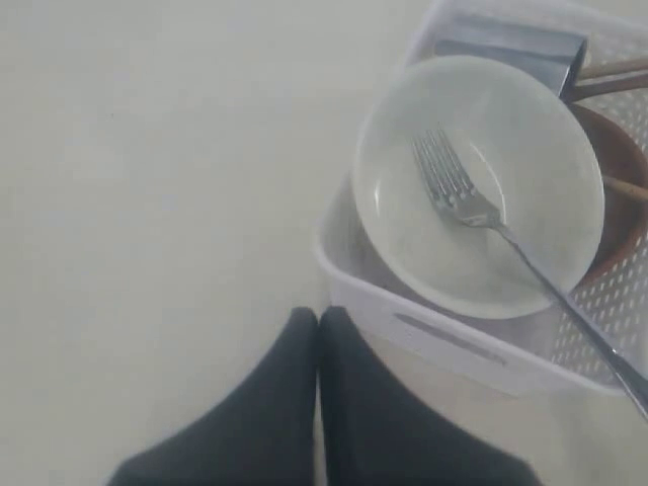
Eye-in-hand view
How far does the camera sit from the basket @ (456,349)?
24.5 cm
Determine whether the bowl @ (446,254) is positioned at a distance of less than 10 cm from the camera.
No
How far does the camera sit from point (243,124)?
36.4 cm
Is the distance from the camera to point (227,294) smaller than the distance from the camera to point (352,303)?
No
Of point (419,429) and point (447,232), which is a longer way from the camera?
Point (447,232)
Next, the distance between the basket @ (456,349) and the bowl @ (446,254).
5.0 cm
